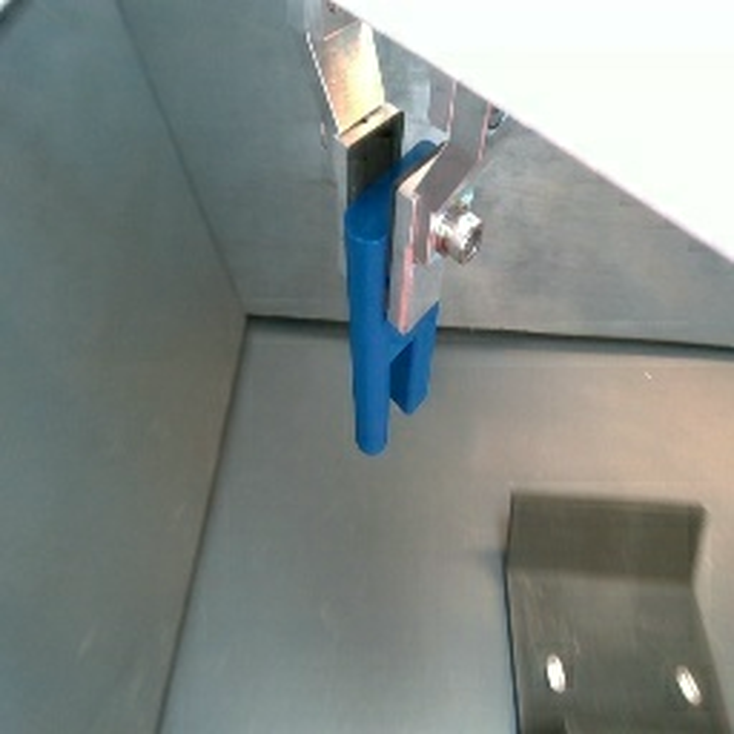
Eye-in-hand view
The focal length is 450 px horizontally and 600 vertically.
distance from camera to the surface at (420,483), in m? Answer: I'd estimate 0.326 m.
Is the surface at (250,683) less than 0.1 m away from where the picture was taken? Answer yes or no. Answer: No
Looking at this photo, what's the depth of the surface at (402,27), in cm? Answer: About 8.3 cm from the camera.
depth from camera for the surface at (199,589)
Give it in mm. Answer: Looks like 295 mm.
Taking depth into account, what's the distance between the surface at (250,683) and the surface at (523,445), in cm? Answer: Estimated: 22.4 cm.
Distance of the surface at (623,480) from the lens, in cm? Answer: I'd estimate 32.4 cm.
